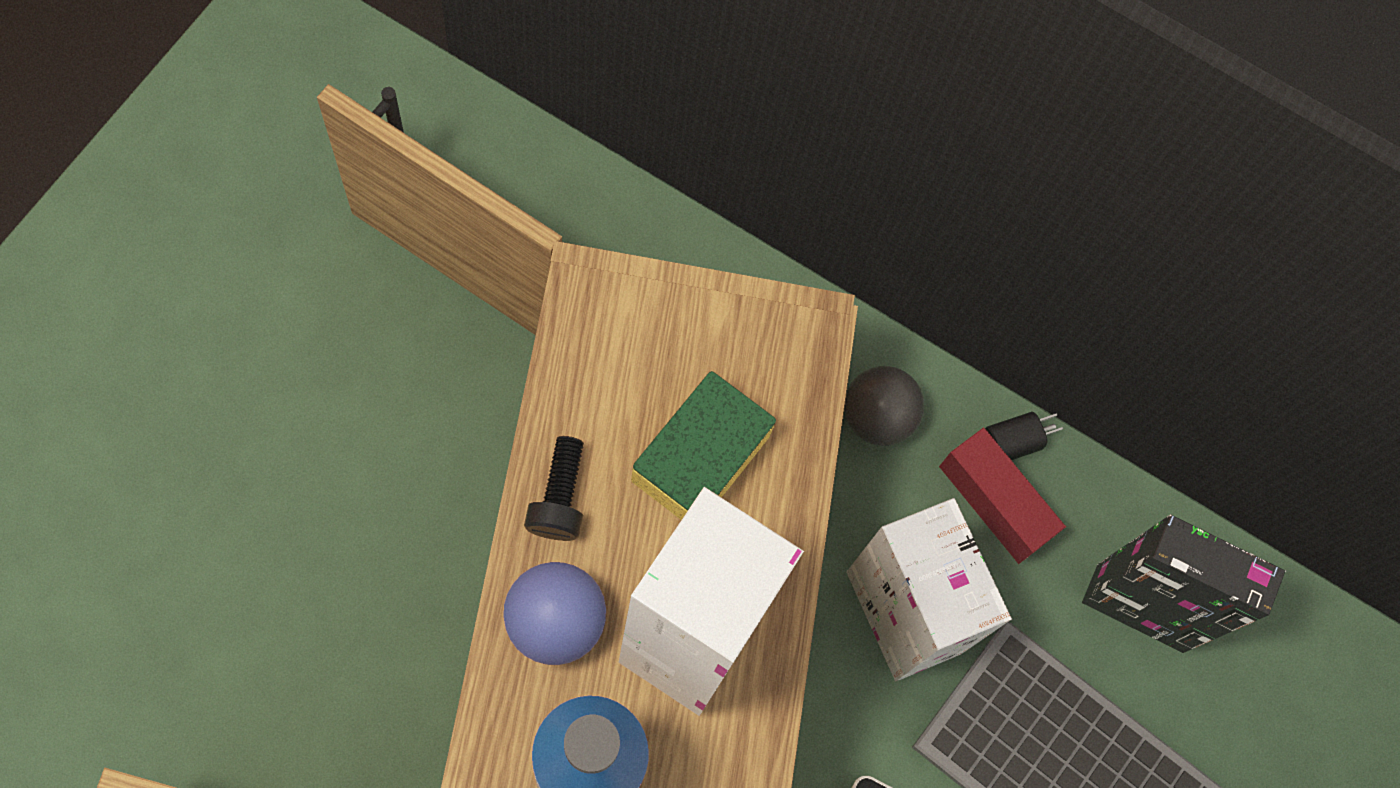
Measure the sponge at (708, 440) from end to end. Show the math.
True span ≈ 9.5 cm
Opposite edges: (659, 502), (745, 395)
Span in the image = √((745 - 659)² + (502 - 395)²) = 137 px
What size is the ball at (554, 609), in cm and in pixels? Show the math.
True span ≈ 6.5 cm
Opposite edges: (554, 562), (554, 664)
Span in the image = 664 - 562 = 102 px
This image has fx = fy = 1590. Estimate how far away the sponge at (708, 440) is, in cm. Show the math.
Depth = focal length × true span / span in the image = 1590 × 9.5 / 137 = 110.3 cm
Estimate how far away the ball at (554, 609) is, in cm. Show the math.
Depth = focal length × true span / span in the image = 1590 × 6.5 / 102 = 101.3 cm
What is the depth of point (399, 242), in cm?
135.8
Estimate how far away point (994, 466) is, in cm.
129.8
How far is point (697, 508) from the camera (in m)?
0.86
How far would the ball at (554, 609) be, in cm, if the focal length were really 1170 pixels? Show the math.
Depth = focal length × true span / span in the image = 1170 × 6.5 / 102 = 74.6 cm
